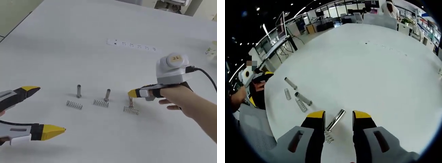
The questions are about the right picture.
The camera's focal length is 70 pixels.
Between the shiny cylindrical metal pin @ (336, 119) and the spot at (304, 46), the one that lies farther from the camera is the spot at (304, 46).
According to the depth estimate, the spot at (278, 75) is 0.336 meters from the camera.
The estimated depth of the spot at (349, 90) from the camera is 0.178 meters.
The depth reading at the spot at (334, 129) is 0.128 meters.
